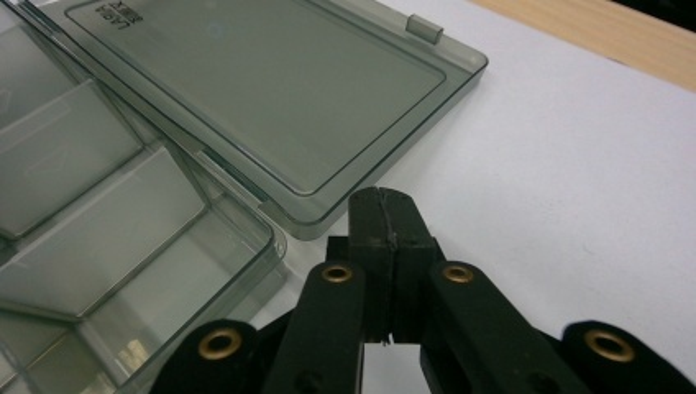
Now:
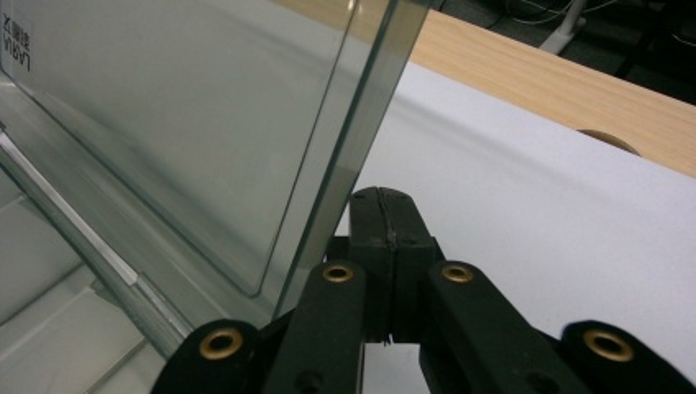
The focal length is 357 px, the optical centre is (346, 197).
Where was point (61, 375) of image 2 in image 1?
[139, 228]
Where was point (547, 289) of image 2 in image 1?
[550, 181]
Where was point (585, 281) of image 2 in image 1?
[584, 175]
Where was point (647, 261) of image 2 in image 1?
[640, 160]
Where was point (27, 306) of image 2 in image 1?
[90, 189]
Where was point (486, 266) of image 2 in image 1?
[497, 162]
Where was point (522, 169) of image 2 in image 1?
[533, 83]
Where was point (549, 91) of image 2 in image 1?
[560, 19]
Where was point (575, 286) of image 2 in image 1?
[575, 178]
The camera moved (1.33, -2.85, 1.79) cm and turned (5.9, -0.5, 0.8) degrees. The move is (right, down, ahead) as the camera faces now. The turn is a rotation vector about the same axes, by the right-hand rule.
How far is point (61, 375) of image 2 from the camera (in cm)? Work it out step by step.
In image 1: (139, 228)
Lens distortion: small
With the camera's turn undone = (139, 228) rotated by (-5.9, 0.5, -0.8) degrees = (141, 268)
Disparity in y = 268 - 375 = -107 px
Pixels from centre = 268 - 197 = 71 px
Depth = (focal length * move down - pixels from centre * move ahead) / disparity = (357 * (-2.85) - 71 * 1.79) / (-107) = (-1017.45 - 127.09) / (-107) = -1144.54 / (-107) = 10.7 cm
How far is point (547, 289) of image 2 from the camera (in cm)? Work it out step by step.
In image 1: (550, 181)
Lens distortion: small
With the camera's turn undone = (550, 181) rotated by (-5.9, 0.5, -0.8) degrees = (554, 215)
Disparity in y = 215 - 289 = -74 px
Pixels from centre = 215 - 197 = 18 px
Depth = (focal length * move down - pixels from centre * move ahead) / disparity = (357 * (-2.85) - 18 * 1.79) / (-74) = (-1017.45 - 32.22) / (-74) = -1049.67 / (-74) = 14.2 cm
